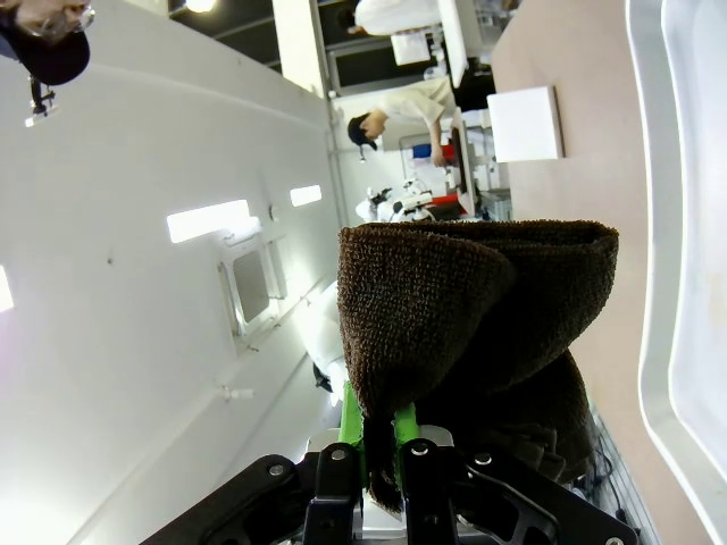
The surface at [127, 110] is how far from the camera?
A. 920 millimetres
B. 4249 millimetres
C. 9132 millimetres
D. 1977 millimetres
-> D. 1977 millimetres
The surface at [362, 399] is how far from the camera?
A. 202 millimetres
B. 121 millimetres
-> B. 121 millimetres
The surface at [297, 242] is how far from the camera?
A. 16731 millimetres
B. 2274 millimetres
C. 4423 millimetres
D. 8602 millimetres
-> C. 4423 millimetres
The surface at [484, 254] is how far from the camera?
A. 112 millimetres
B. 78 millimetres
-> A. 112 millimetres
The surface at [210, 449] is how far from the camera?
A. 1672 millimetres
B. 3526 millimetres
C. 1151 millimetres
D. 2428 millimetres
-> D. 2428 millimetres
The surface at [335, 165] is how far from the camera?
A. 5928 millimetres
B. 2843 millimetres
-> A. 5928 millimetres
